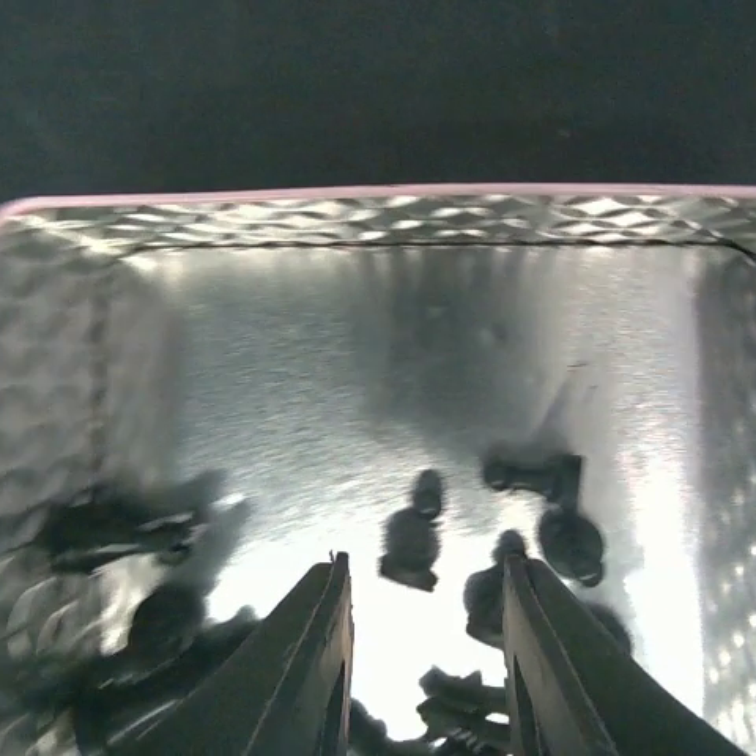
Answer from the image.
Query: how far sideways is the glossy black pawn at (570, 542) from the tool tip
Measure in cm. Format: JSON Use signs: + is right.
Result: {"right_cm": 3}
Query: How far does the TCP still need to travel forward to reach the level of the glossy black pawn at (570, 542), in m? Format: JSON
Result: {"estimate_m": 0.04}
